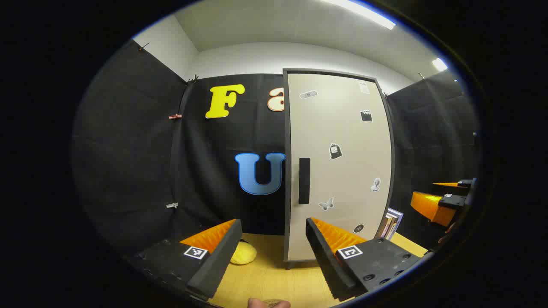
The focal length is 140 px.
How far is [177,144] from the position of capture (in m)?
0.799

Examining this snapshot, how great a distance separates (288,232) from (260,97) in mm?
926

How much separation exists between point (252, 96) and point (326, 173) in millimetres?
801

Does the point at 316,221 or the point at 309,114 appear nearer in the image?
the point at 316,221

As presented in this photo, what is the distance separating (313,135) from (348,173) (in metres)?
0.168

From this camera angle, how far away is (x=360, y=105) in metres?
0.360

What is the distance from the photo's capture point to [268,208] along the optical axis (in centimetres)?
83.5

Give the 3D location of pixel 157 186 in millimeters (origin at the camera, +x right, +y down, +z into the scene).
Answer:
(-729, 219, 618)

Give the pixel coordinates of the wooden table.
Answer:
(274,278)

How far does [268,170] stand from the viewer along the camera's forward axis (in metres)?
0.848

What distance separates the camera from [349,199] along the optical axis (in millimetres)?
362

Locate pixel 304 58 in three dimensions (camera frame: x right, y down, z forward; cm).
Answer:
(28.5, -100.6, 92.9)

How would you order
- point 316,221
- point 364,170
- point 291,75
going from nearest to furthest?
point 316,221 → point 364,170 → point 291,75

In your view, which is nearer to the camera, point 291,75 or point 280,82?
point 291,75

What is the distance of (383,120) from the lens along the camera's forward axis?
342 millimetres

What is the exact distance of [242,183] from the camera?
2.752 feet

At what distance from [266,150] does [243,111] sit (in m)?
0.342

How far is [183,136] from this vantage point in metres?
0.828
